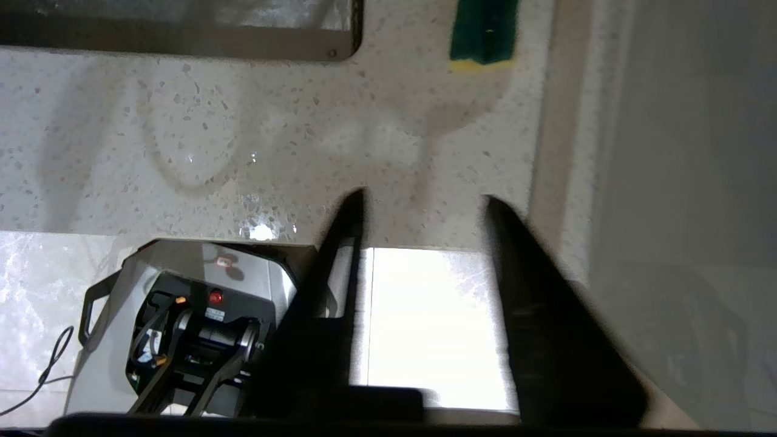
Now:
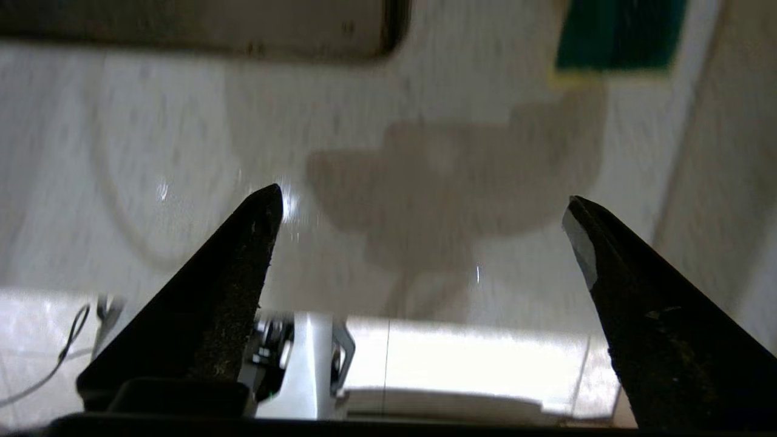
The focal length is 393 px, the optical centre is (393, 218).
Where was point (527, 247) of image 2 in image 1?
[450, 185]
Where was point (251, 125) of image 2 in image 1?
[258, 103]
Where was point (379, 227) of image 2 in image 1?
[347, 173]
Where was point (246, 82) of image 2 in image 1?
[255, 75]
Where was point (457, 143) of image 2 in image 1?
[397, 113]
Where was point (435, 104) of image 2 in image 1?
[381, 87]
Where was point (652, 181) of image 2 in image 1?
[526, 135]
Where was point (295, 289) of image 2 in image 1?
[288, 222]
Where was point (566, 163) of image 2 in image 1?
[470, 125]
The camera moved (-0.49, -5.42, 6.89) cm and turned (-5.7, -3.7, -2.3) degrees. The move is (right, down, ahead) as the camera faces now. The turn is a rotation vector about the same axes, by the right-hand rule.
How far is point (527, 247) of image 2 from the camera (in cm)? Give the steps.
Same point in image 1: (450, 185)
Lens distortion: small
Corrected for the turn = (450, 185) rotated by (5.7, 3.7, 2.3) degrees = (479, 147)
Shift in y = 147 - 247 = -100 px
Pixels from centre = 147 - 218 = -71 px
Depth = (focal length * move down - pixels from centre * move ahead) / shift = (393 * (-5.42) - (-71) * 6.89) / (-100) = (-2130.06 - (-489.19)) / (-100) = -1640.87 / (-100) = 16.4 cm
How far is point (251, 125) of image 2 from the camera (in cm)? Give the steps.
Same point in image 1: (258, 103)
Lens distortion: small
Corrected for the turn = (258, 103) rotated by (5.7, 3.7, 2.3) degrees = (287, 57)
Shift in y = 57 - 125 = -68 px
Pixels from centre = 57 - 218 = -161 px
Depth = (focal length * move down - pixels from centre * move ahead) / shift = (393 * (-5.42) - (-161) * 6.89) / (-68) = (-2130.06 - (-1109.29)) / (-68) = -1020.77 / (-68) = 15.0 cm
